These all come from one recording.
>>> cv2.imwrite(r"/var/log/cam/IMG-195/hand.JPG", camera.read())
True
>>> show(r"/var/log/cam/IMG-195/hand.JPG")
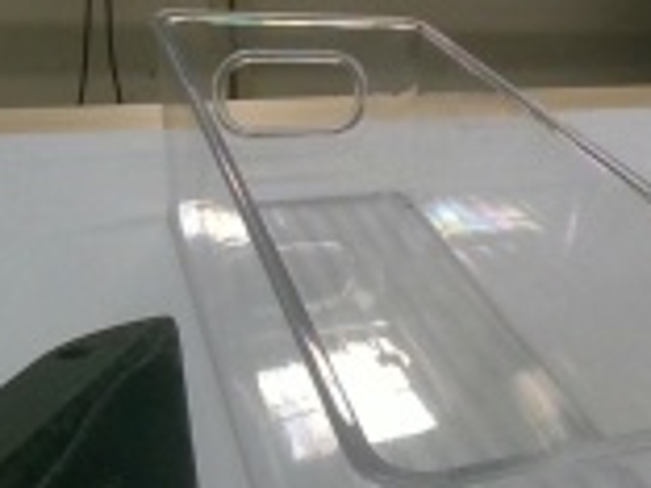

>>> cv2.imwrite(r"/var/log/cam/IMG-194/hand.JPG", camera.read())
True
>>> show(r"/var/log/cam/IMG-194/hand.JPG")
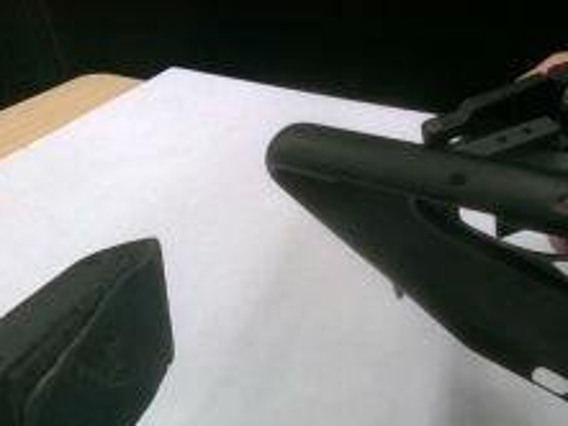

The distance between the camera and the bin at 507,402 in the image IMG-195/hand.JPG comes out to 10 inches.
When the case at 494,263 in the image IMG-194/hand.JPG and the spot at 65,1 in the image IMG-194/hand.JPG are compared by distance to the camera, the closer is the case at 494,263 in the image IMG-194/hand.JPG.
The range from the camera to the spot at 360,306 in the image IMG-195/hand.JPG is 12 inches.
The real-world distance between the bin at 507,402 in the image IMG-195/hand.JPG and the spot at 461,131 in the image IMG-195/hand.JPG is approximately 4 inches.
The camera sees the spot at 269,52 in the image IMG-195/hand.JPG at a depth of 14 inches.
